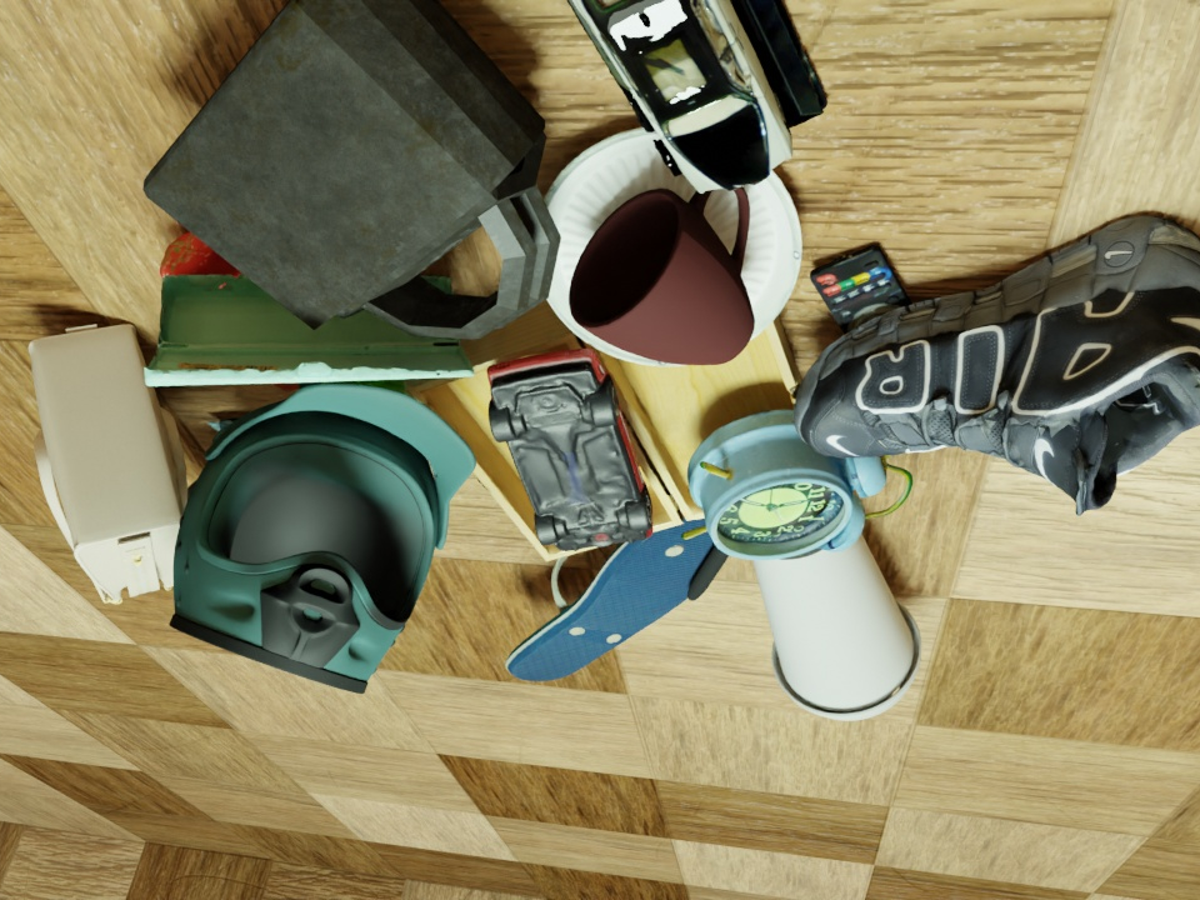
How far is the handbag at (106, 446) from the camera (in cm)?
92.0
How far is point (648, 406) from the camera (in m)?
0.80
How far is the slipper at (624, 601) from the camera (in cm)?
104.8
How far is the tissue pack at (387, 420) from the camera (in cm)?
88.7
